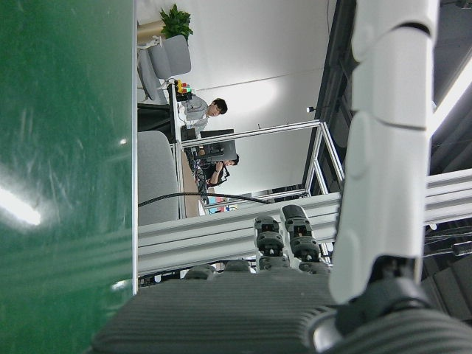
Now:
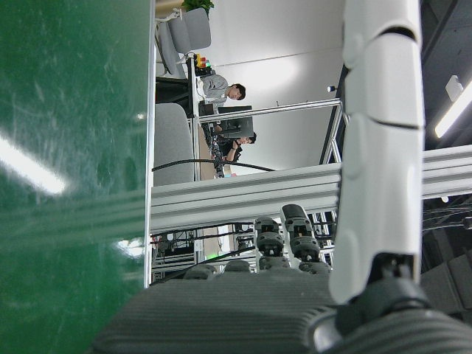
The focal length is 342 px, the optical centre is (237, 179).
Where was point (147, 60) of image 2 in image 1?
[129, 98]
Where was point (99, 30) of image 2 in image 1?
[79, 77]
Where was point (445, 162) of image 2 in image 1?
[431, 190]
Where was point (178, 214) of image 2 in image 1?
[164, 255]
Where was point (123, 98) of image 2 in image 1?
[105, 143]
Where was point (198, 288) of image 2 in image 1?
on the gripper
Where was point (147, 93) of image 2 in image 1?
[130, 132]
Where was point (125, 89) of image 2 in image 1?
[107, 133]
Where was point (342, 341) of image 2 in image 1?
on the gripper
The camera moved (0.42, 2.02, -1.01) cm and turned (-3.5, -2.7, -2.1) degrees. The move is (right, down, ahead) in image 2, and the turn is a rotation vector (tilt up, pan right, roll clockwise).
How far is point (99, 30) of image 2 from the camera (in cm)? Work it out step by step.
In image 1: (79, 77)
Lens distortion: small
Corrected for the turn = (79, 77) rotated by (3.5, 2.7, 2.1) degrees = (99, 51)
Disparity in y = 51 - 30 = 21 px
Pixels from centre = 51 - 179 = -128 px
Depth = (focal length * move down - pixels from centre * move ahead) / disparity = (342 * 2.02 - (-128) * (-1.01)) / 21 = (690.84 - 129.28) / 21 = 561.56 / 21 = 26.7 cm
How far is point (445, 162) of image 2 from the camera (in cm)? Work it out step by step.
In image 1: (431, 190)
Lens distortion: small
Corrected for the turn = (431, 190) rotated by (3.5, 2.7, 2.1) degrees = (453, 177)
Disparity in y = 177 - 162 = 15 px
Pixels from centre = 177 - 179 = -2 px
Depth = (focal length * move down - pixels from centre * move ahead) / disparity = (342 * 2.02 - (-2) * (-1.01)) / 15 = (690.84 - 2.02) / 15 = 688.82 / 15 = 45.9 cm
